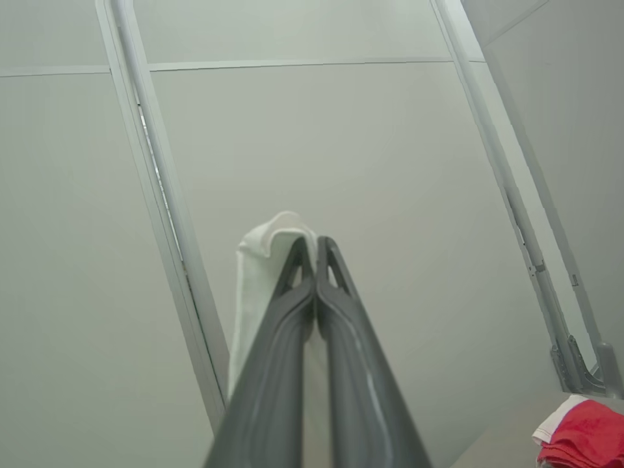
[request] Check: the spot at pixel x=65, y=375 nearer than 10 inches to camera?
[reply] No
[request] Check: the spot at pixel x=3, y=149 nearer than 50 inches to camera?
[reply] Yes
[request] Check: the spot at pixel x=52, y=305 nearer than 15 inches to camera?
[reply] No
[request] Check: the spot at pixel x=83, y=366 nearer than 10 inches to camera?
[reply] No
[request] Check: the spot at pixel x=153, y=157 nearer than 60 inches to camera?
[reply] Yes
